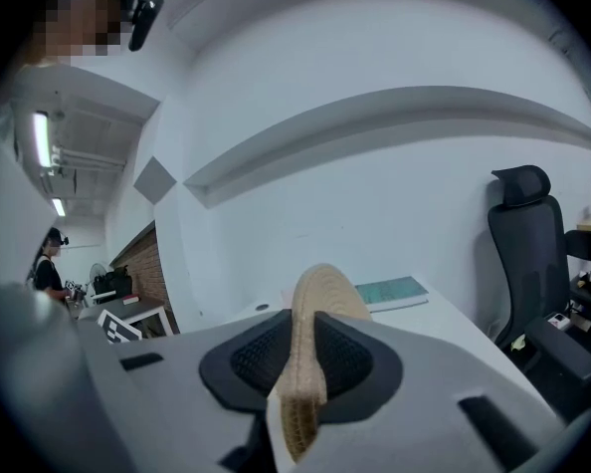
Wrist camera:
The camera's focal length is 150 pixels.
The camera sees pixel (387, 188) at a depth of 51.9 cm.
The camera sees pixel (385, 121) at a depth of 49.1 cm.
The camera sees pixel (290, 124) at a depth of 52.6 cm.
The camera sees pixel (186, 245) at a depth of 71.8 cm.
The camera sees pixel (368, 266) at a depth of 56.4 cm.
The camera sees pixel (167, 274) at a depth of 81.9 cm.
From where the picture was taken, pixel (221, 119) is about 61.4 cm away.
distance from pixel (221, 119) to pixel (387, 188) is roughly 85.0 cm
